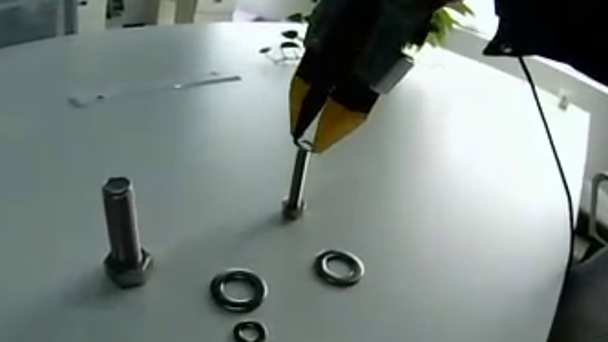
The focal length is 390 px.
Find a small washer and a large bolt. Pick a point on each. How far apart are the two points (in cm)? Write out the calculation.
Small washer: pixel (327, 256), depth ~ 28.6 cm
Large bolt: pixel (128, 262), depth ~ 21.3 cm
Difference in the image plane ~ 12.2 cm
Depth difference = 28.6 - 21.3 = 7.3 cm
Straight-line distance = sqrt(difference in the image plane**2 + depth difference**2) = sqrt(12.2**2 + 7.3**2) = 14.2 cm
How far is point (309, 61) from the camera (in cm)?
26.7
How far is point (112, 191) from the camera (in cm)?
18.9
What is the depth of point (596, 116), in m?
2.16
